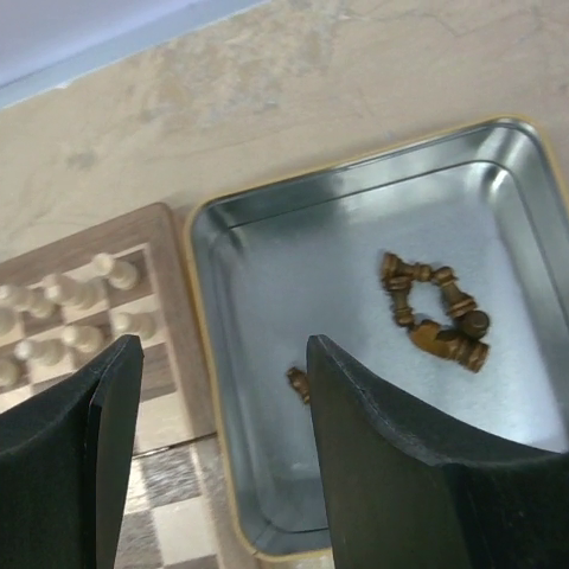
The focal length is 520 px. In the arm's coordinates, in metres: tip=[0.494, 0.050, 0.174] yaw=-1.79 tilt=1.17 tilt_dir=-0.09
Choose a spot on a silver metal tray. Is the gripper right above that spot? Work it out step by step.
Silver metal tray: pixel (451, 202)
Going straight down, the gripper lands at: (304, 385)
Gap right in the image ≈ 0.089 m
Gap up in the image ≈ 0.101 m
Image right, in the arm's axes = (cos(yaw), sin(yaw)) = (cos(-1.79), sin(-1.79)) = (-0.217, -0.976)
Image up, in the arm's axes = (-sin(yaw), cos(yaw)) = (0.976, -0.217)
Move = gap right * image right + gap up * image up = 0.089 * (-0.217, -0.976) + 0.101 * (0.976, -0.217) = (0.079, -0.109) m
New position = tip + move = (0.494, 0.050) + (0.079, -0.109) = (0.573, -0.059) m
Distance to move = sqrt(0.079^2 + (-0.109)^2) = 0.135 m
Lined up (within 0.02 m)? 0.135 >= 0.02, so no
